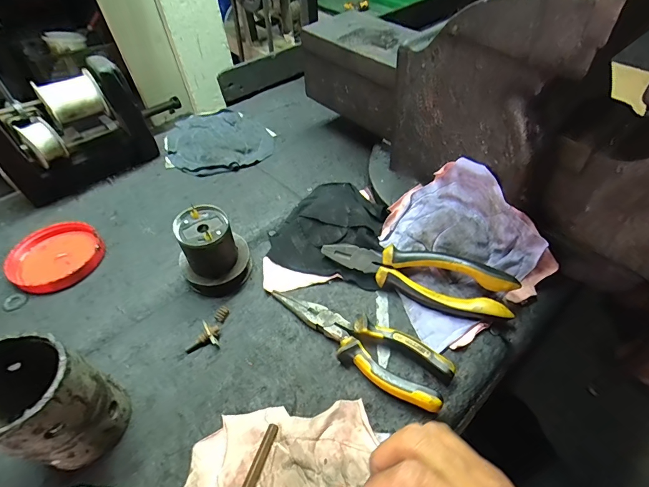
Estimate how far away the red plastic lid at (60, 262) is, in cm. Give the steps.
Edge pixels: (8, 281), (100, 235)
Physical size parallel to the image plane: about 11.4 cm
Apparent size = sqrt((100 - 8)^2 + (281 - 235)^2) = 103 px
Focal length: about 370 px
Depth = focal length * physical size / apparent size = 370 * 11.4 / 103 = 41.0 cm
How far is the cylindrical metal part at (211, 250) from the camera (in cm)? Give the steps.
Edge pixels: (211, 204), (211, 297)
Physical size parallel to the image plane: about 9.6 cm
Apparent size = 297 - 204 = 93 px
Depth = focal length * physical size / apparent size = 370 * 9.6 / 93 = 38.2 cm
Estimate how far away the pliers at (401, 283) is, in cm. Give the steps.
Edge pixels: (322, 246), (507, 292)
Physical size parallel to the image plane: about 19.6 cm
Apparent size = sqrt((507 - 322)^2 + (292 - 246)^2) = 191 px
Depth = focal length * physical size / apparent size = 370 * 19.6 / 191 = 38.0 cm
